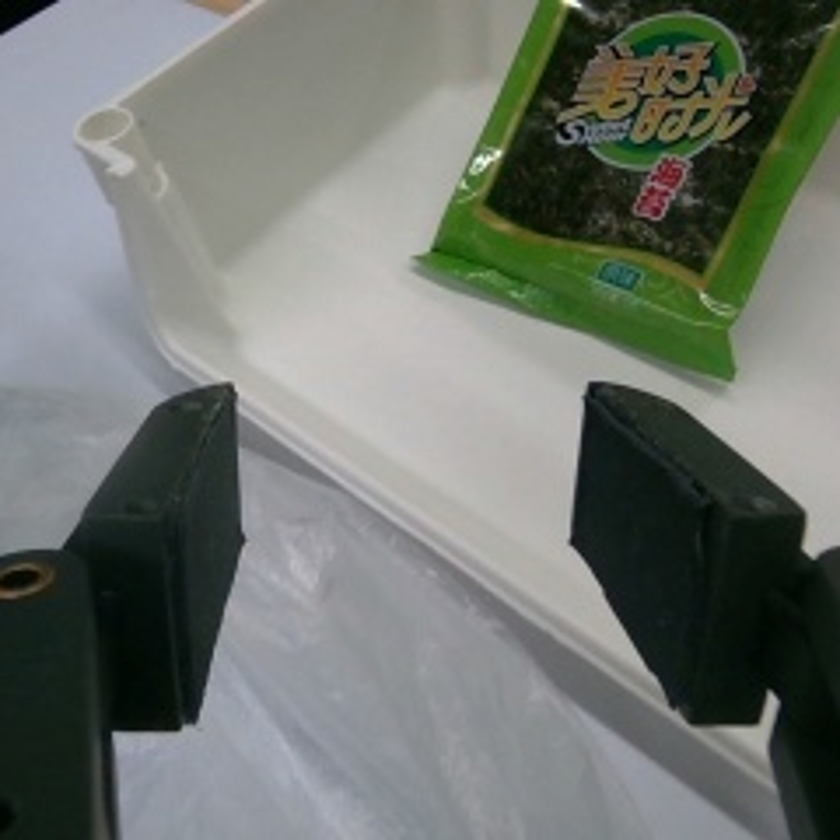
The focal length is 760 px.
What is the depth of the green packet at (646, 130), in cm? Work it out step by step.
Physical span ≈ 10.2 cm
Opposite edges: (511, 73), (791, 193)
Span in pixels = √((791 − 511)² + (193 − 73)²) = 305 px
Depth = focal length × physical span / span in pixels = 760 × 10.2 / 305 = 25.4 cm
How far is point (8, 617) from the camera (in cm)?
6.4
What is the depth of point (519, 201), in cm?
26.3
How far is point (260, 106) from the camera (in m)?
0.27
